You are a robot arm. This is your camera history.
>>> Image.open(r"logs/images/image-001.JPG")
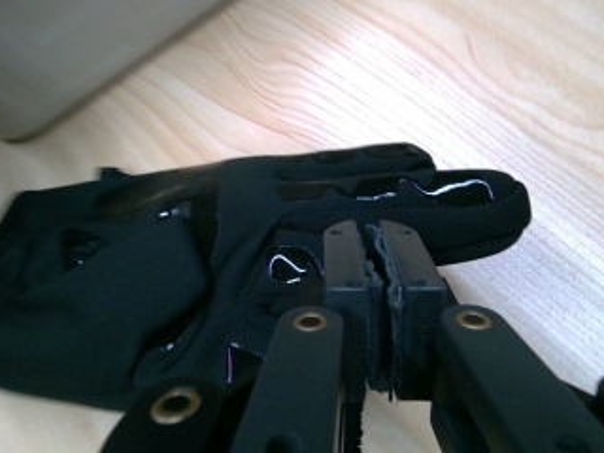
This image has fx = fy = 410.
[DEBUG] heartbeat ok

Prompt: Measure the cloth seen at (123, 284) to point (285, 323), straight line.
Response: My estimate is 9.8 cm.

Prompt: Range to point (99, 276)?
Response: The depth is 15.2 cm.

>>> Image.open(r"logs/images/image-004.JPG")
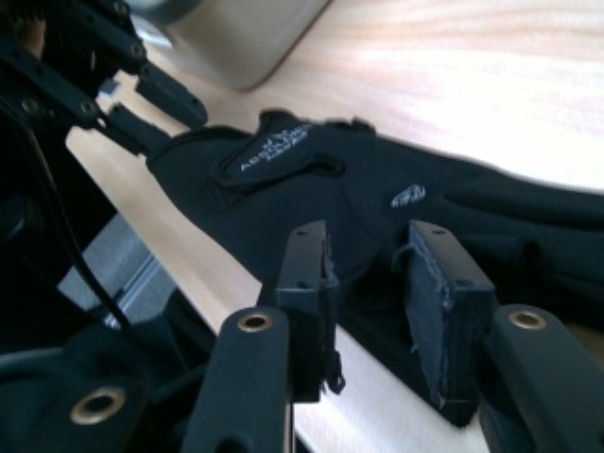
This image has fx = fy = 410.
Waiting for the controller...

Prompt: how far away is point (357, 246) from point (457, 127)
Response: They're about 9.0 cm apart.

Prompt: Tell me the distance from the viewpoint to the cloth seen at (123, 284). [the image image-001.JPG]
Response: It's about 14.8 cm away.

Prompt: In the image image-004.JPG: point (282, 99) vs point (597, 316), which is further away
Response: Point (282, 99) is farther.

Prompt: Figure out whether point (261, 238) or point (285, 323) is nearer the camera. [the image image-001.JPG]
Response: That's point (285, 323).

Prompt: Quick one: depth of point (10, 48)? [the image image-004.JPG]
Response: Approximately 19.1 cm.

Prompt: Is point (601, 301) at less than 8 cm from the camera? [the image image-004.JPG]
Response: no

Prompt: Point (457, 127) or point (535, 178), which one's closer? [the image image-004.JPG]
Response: Point (535, 178), it seems.

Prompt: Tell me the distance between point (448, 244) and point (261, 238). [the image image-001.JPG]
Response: Somewhere around 6.2 cm.

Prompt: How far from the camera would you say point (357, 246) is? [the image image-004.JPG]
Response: Estimated at 16.4 cm.

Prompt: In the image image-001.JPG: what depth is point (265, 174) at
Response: It's 16.4 cm away.

